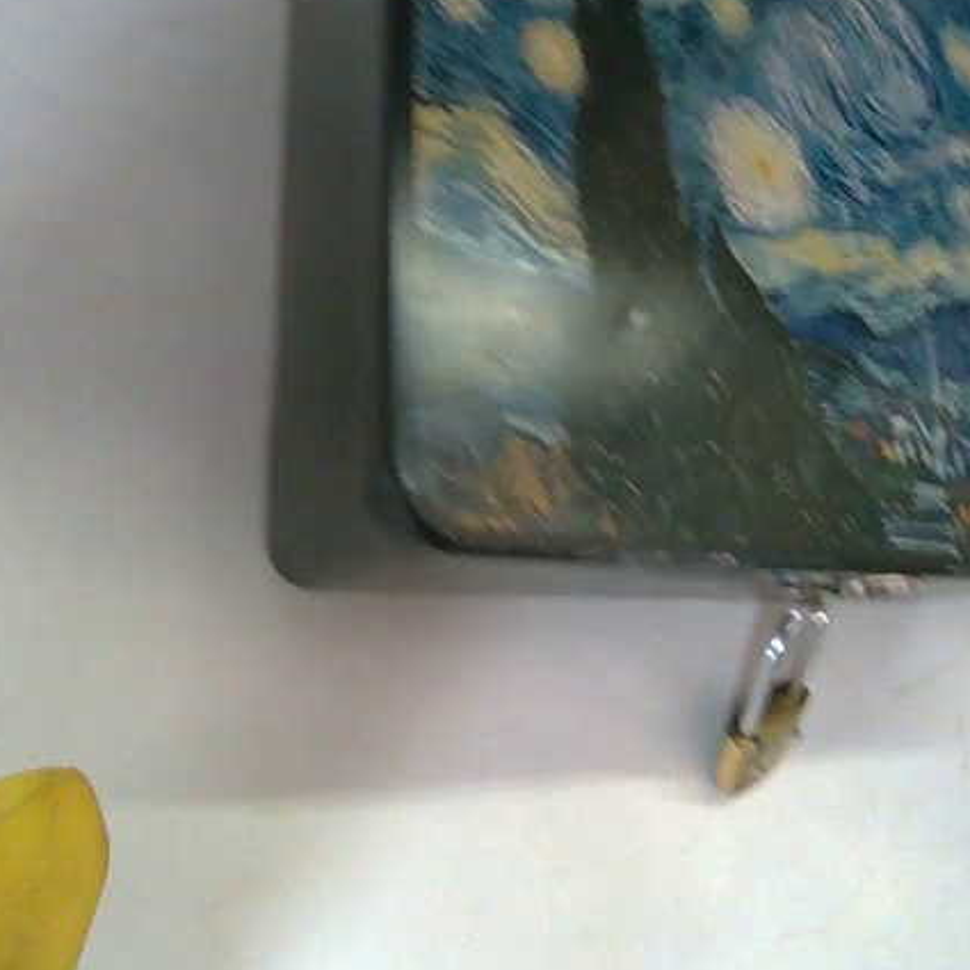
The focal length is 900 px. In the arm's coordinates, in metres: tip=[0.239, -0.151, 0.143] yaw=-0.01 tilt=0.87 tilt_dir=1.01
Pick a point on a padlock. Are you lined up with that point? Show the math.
Padlock: pixel (763, 729)
Going straight down, the gripper lands at: (241, 760)
Error right in the image ≈ 0.134 m
Error up in the image ≈ 0.005 m
Image right, in the arm's axes = (cos(yaw), sin(yaw)) = (cos(-0.01), sin(-0.01)) = (1.000, -0.010)
Image up, in the arm's axes = (-sin(yaw), cos(yaw)) = (0.010, 1.000)
Move = error right × image right + error up × image up = 0.134 × (1.000, -0.010) + 0.005 × (0.010, 1.000) = (0.134, 0.004) m
Goal = tip + move = (0.239, -0.151) + (0.134, 0.004) = (0.373, -0.147) m
Distance to move = √(0.134² + 0.004²) = 0.134 m
Lined up (within 0.02 m)? 0.134 ≥ 0.02, so no
